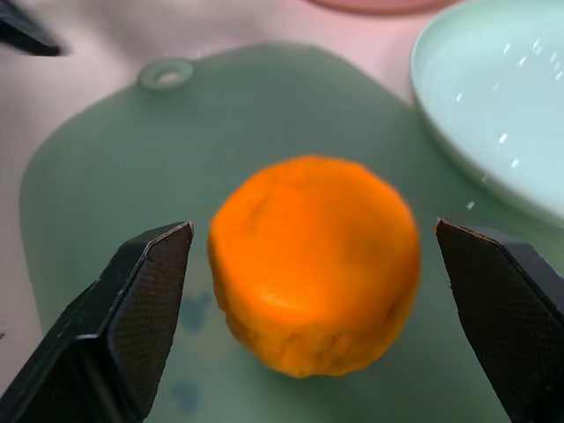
Edge to edge, how wide is the orange fruit?
5.1 cm
